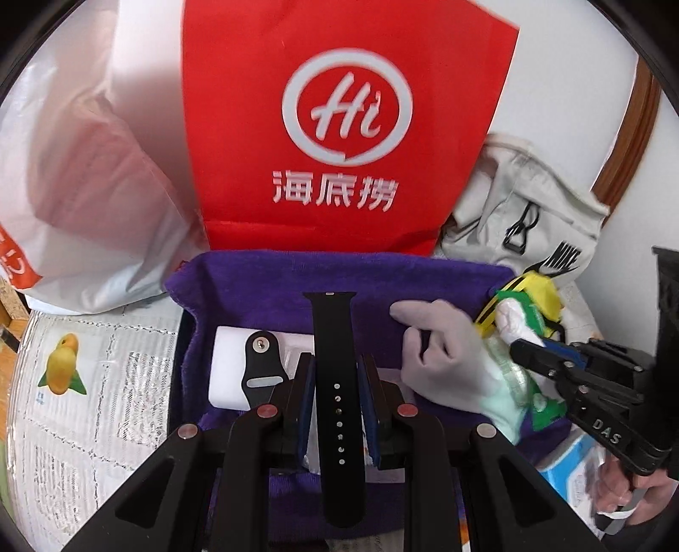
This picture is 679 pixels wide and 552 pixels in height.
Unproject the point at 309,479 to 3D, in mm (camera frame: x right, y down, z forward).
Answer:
(-17, 120, 139)

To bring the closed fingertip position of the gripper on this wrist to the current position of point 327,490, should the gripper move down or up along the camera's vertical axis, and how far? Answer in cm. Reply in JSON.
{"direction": "down", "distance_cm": 4.4}

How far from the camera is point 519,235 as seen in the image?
23.6 centimetres

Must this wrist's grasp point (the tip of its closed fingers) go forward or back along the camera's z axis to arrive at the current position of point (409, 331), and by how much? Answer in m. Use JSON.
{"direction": "forward", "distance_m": 0.081}

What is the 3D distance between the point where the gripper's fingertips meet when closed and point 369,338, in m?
0.091

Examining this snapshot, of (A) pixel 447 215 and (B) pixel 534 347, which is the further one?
(A) pixel 447 215

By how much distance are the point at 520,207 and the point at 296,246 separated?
245 millimetres

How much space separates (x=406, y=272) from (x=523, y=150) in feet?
0.600

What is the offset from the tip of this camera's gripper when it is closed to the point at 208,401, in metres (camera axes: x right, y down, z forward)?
(-0.082, 0.034, 0.015)

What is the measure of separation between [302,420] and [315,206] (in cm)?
16.5

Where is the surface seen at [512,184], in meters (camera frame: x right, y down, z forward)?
(0.188, -0.118, 0.211)

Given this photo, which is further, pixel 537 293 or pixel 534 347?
pixel 537 293

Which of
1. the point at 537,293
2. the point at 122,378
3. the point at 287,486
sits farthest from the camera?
the point at 537,293

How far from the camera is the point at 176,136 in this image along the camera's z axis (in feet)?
0.551

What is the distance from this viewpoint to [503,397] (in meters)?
0.177

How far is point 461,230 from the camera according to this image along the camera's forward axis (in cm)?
27.4

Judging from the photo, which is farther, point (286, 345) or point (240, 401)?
point (286, 345)

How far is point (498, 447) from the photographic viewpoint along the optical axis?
0.054 m

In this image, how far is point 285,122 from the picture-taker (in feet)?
0.462

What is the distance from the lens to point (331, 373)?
0.117 metres

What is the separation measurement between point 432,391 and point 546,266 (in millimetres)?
242

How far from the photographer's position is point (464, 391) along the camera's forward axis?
17.6cm

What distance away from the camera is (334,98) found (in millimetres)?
129

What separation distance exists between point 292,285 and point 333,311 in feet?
0.295

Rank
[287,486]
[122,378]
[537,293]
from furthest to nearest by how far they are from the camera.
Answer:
[537,293]
[122,378]
[287,486]

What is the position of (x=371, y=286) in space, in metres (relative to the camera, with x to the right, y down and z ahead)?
(0.033, -0.008, 0.240)
